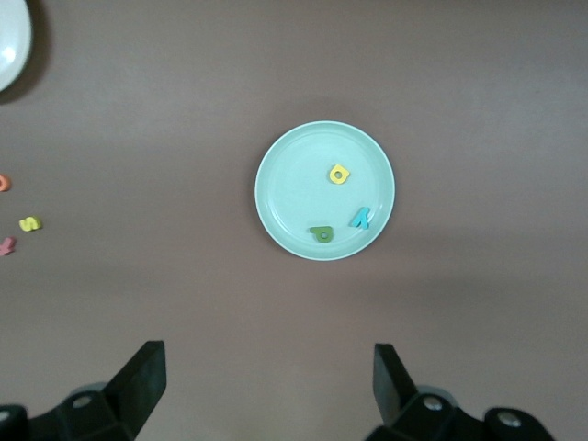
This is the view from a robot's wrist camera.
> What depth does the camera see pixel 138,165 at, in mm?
521
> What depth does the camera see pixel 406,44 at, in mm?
491
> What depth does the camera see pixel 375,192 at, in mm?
520
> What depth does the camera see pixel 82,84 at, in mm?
499
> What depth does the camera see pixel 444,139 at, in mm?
515
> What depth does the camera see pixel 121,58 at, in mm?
493
